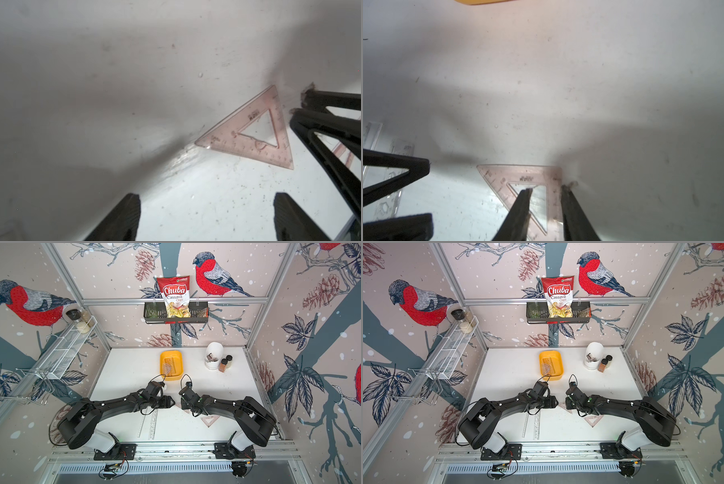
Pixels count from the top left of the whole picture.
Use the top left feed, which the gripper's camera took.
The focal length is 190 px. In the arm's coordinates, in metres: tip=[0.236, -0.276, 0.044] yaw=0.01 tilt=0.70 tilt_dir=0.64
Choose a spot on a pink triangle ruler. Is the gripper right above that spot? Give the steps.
Pink triangle ruler: at (247, 149)
Where the gripper would land: (179, 174)
Gap right in the picture ≈ 0.059 m
Gap up in the picture ≈ 0.003 m
Picture right, in the arm's axes = (cos(yaw), sin(yaw)) = (cos(0.01), sin(0.01)) = (1.000, 0.010)
Picture up, in the arm's axes = (-sin(yaw), cos(yaw)) = (-0.010, 1.000)
Move = gap right × picture right + gap up × picture up = 0.059 × (1.000, 0.010) + 0.003 × (-0.010, 1.000) = (0.059, 0.004) m
New position = tip + move = (0.236, -0.276) + (0.059, 0.004) = (0.295, -0.272) m
Length of the move = √(0.059² + 0.004²) = 0.059 m
Lined up (within 0.02 m)? 0.059 ≥ 0.02, so no
